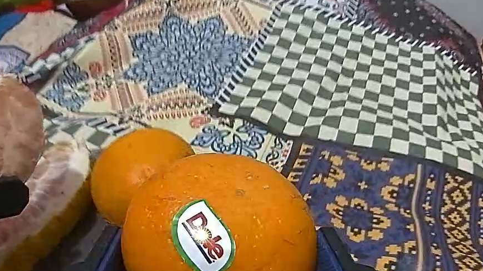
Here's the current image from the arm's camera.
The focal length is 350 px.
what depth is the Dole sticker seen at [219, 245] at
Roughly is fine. 9 centimetres.
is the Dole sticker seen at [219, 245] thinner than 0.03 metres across Yes.
